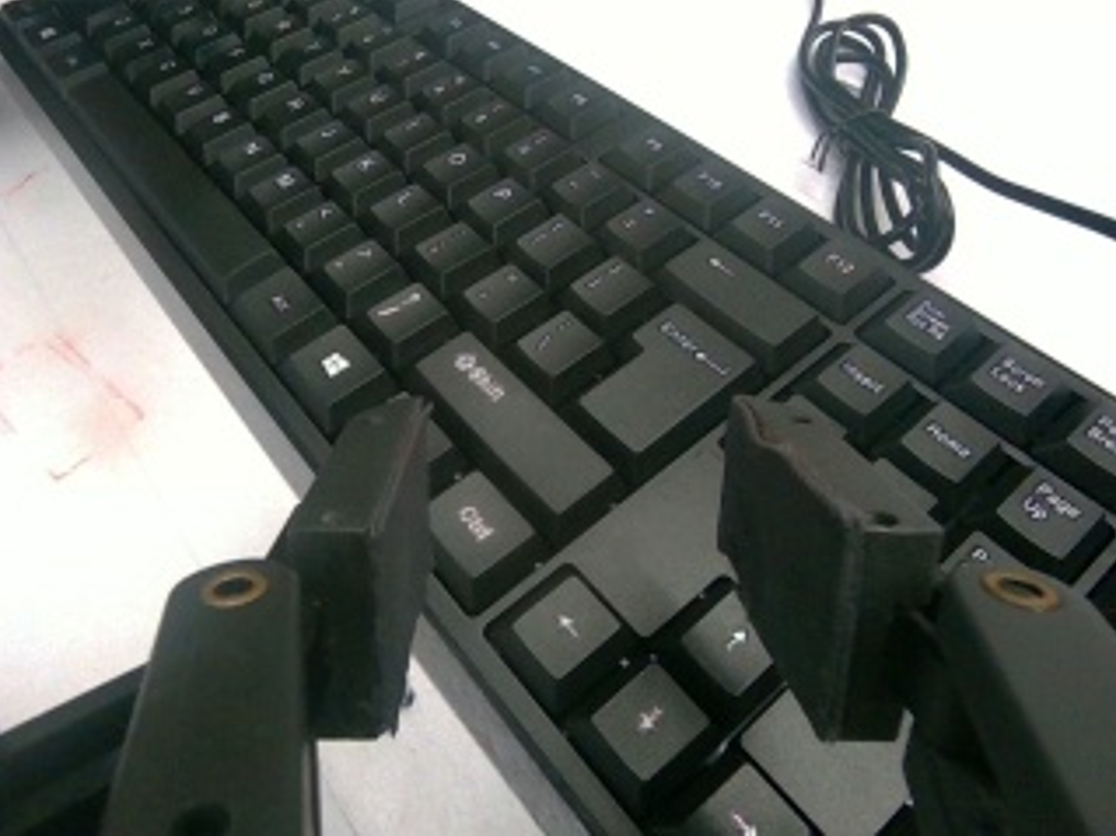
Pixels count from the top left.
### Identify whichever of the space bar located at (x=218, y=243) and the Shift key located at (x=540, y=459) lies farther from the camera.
The space bar, by depth.

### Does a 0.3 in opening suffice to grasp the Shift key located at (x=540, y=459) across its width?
No

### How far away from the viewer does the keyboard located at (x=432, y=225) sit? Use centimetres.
I'd estimate 18.2 cm.

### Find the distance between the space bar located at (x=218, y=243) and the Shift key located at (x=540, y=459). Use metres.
Straight line: 0.100 m.

